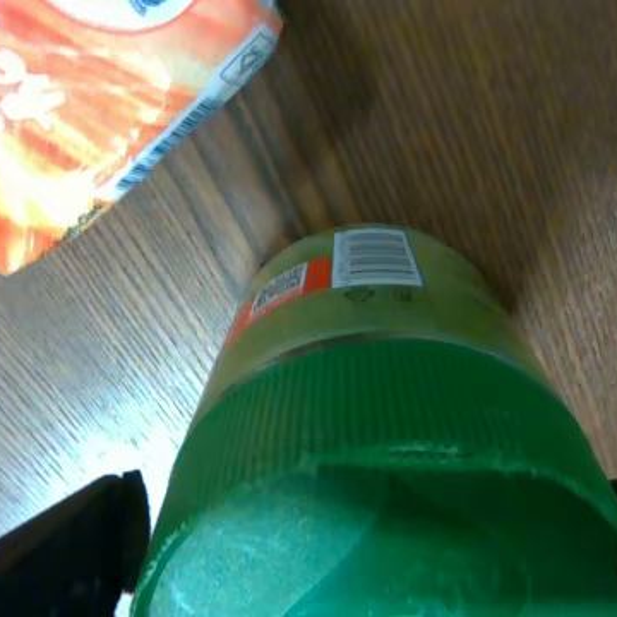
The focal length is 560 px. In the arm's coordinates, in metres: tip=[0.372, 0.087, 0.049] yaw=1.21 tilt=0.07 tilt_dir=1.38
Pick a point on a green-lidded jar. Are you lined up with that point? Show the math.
Green-lidded jar: at (389, 489)
Where the gripper would land: (341, 346)
Offset right in the image ≈ 0.002 m
Offset up in the image ≈ 0.022 m, after correcting for the viewing angle (in raw pixels, the point is below the landing spot)
Image right, in the arm's axes = (cos(yaw), sin(yaw)) = (cos(1.21), sin(1.21)) = (0.353, 0.936)
Image up, in the arm's axes = (-sin(yaw), cos(yaw)) = (-0.936, 0.353)
Move = offset right × image right + offset up × image up = 0.002 × (0.353, 0.936) + 0.022 × (-0.936, 0.353) = (-0.020, 0.010) m
Goal = tip + move = (0.372, 0.087) + (-0.020, 0.010) = (0.352, 0.097) m
Length of the move = √((-0.020)² + 0.010²) = 0.022 m
Lined up (within 0.02 m)? 0.022 ≥ 0.02, so no
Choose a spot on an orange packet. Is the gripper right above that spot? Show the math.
Orange packet: at (12, 103)
Where the gripper would land: (341, 346)
Offset right in the image ≈ -0.058 m
Offset up in the image ≈ 0.063 m
Image right, in the arm's axes = (cos(yaw), sin(yaw)) = (cos(1.21), sin(1.21)) = (0.353, 0.936)
Image up, in the arm's axes = (-sin(yaw), cos(yaw)) = (-0.936, 0.353)
Move = offset right × image right + offset up × image up = -0.058 × (0.353, 0.936) + 0.063 × (-0.936, 0.353) = (-0.079, -0.032) m
Goal = tip + move = (0.372, 0.087) + (-0.079, -0.032) = (0.293, 0.055) m
Length of the move = √((-0.079)² + (-0.032)²) = 0.085 m
Lined up (within 0.02 m)? 0.085 ≥ 0.02, so no
